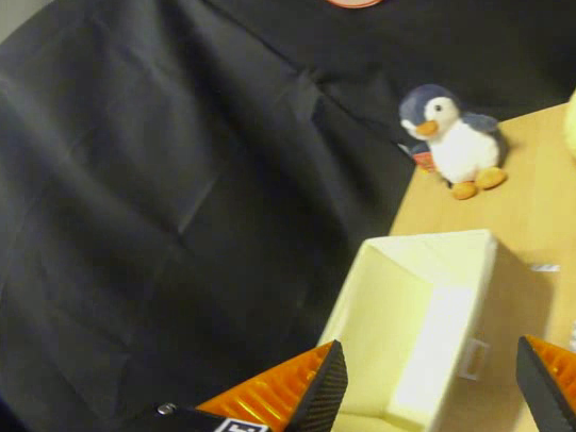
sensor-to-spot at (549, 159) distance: 44.2 cm.
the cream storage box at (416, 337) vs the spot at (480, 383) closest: The spot at (480, 383).
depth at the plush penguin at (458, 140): 51.4 cm.
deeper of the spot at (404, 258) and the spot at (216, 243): The spot at (216, 243).
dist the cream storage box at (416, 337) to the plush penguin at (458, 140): 37.3 cm.
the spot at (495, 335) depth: 25.0 cm.
